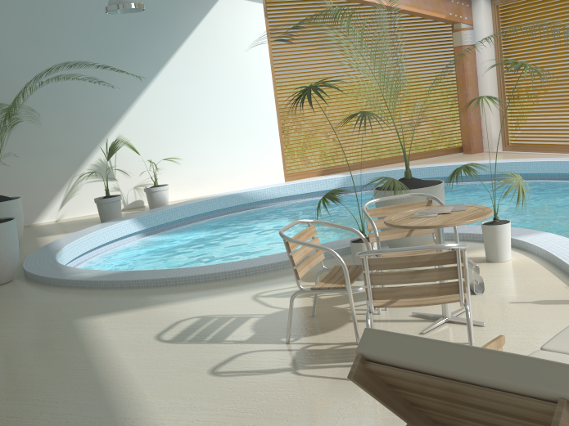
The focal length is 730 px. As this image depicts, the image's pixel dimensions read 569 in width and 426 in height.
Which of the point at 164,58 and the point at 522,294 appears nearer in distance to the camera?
the point at 522,294

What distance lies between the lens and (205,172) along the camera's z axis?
12.9m

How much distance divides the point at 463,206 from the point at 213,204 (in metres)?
7.61

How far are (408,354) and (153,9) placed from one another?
1123cm

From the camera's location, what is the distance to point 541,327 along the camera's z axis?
4407 mm

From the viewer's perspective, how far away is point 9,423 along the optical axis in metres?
4.08

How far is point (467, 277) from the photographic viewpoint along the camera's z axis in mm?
4201

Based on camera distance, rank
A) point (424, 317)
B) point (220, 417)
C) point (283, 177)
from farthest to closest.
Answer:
point (283, 177), point (424, 317), point (220, 417)

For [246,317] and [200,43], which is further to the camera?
[200,43]

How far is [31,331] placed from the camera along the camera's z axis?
5.83m

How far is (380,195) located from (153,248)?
4425 millimetres

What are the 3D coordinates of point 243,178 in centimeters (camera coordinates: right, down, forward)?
(-73, -62, 1318)

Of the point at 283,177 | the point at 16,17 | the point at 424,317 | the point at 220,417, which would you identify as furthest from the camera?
the point at 283,177

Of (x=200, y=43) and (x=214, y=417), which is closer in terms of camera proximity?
(x=214, y=417)

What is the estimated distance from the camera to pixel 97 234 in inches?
395

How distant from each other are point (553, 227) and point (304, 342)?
4.64 m

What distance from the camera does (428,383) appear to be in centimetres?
200

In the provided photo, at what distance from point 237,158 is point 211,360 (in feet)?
28.5

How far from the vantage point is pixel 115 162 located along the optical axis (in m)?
12.3

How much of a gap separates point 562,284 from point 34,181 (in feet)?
29.7

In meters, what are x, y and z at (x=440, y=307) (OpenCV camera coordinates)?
(1.10, 0.67, 5.05)

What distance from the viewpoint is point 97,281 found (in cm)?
698

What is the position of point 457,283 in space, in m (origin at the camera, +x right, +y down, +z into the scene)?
(0.93, 0.38, 3.88)
